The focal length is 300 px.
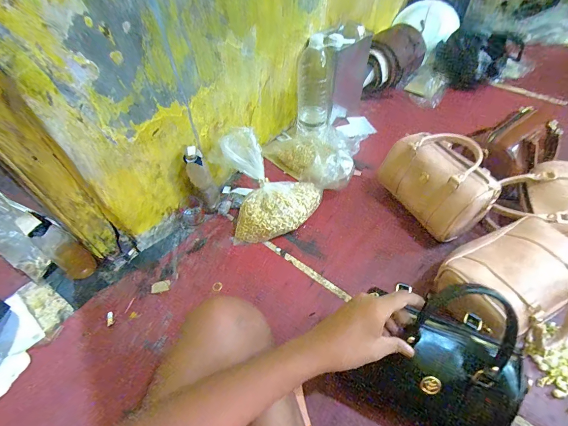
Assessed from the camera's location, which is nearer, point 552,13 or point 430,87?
point 430,87

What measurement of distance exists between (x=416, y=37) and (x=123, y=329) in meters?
1.23

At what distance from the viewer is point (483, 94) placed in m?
1.06

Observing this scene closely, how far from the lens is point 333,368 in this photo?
34.5 centimetres

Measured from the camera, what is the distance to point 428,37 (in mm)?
1211

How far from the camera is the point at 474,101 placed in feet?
3.43

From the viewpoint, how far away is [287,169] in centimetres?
85.6

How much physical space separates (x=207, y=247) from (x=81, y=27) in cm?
45.1

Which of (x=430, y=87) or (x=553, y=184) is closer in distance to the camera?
(x=553, y=184)

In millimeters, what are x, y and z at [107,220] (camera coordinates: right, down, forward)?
(-351, 14, 607)

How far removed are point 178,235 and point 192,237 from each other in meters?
0.03

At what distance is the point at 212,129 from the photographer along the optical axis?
2.252 feet

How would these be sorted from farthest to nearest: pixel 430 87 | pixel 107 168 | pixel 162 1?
pixel 430 87 → pixel 107 168 → pixel 162 1

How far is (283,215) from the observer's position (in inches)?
26.80

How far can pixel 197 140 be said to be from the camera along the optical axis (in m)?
0.67

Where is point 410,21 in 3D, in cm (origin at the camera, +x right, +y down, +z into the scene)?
(51.9, -78.2, 124.7)

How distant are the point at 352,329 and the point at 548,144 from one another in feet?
2.40

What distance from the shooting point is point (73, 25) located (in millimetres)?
390

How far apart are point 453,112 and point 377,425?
0.97 m

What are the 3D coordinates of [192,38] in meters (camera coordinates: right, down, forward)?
(-0.167, -0.318, 0.555)

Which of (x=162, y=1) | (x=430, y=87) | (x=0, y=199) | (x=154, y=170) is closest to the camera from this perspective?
(x=162, y=1)

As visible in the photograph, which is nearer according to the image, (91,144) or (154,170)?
(91,144)

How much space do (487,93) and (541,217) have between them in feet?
2.17
